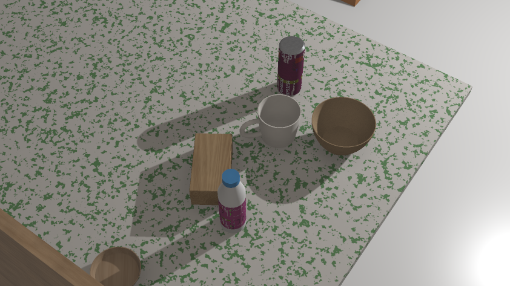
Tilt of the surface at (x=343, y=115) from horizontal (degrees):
62
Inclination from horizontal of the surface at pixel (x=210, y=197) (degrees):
90
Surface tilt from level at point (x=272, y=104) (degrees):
85
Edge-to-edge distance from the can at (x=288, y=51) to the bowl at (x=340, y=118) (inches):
3.4
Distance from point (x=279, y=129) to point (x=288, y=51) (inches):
6.4
